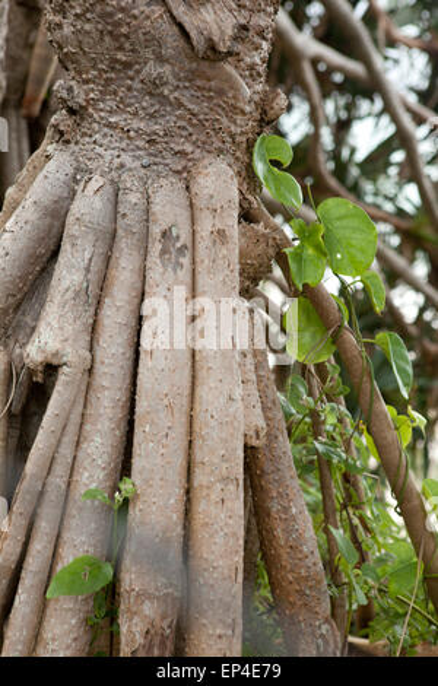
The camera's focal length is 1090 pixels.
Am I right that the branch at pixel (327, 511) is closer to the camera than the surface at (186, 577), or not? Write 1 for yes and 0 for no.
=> 0
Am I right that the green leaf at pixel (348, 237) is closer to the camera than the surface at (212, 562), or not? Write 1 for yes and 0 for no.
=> 0
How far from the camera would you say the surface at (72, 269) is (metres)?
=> 1.228 m
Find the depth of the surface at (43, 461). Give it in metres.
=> 1.158 m
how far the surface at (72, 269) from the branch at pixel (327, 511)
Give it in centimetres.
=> 46.5 cm
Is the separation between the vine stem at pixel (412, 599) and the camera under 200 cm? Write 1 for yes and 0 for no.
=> 1
